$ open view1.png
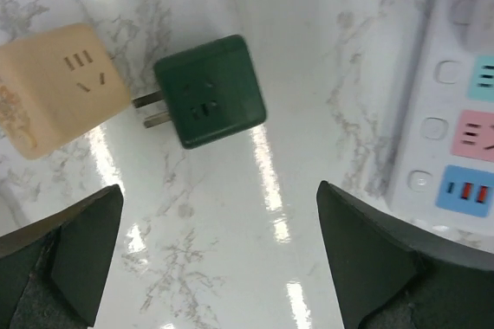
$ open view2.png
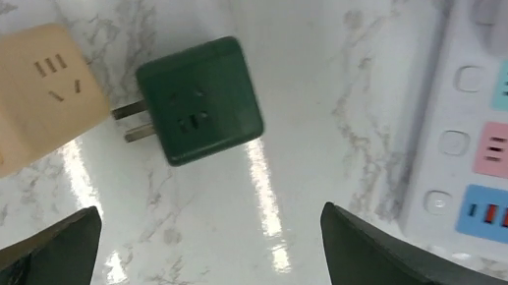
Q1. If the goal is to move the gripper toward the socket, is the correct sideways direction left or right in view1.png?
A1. Right

